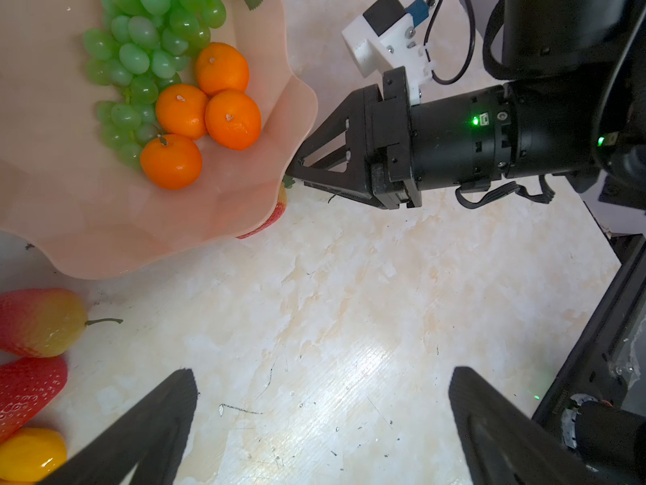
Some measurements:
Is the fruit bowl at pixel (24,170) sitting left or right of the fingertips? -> left
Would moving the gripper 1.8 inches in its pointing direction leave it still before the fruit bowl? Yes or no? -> yes
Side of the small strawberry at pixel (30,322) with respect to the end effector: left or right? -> left
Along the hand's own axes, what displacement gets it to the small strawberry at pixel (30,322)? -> left: 6.8 inches, down: 1.2 inches and forward: 2.4 inches
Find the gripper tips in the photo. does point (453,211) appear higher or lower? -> higher
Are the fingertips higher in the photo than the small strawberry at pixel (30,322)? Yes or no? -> no
